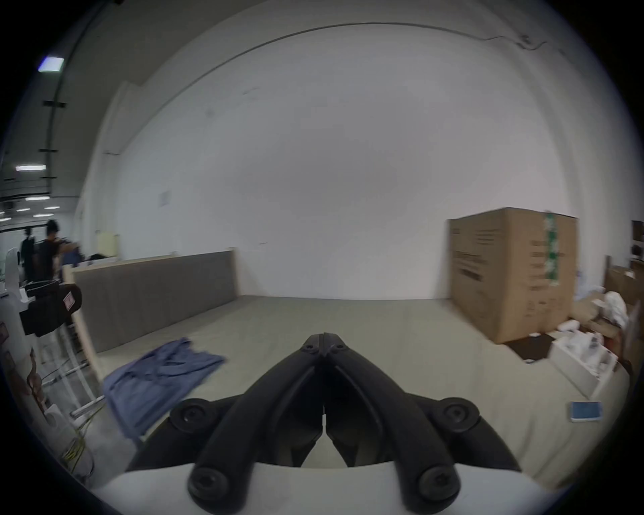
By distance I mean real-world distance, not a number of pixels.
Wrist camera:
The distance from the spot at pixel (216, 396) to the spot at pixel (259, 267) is 107.1cm.
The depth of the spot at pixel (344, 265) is 121.4cm.
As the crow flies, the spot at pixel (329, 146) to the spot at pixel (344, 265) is 80.9cm.
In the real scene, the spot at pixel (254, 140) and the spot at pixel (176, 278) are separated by 116.4cm, point to point.
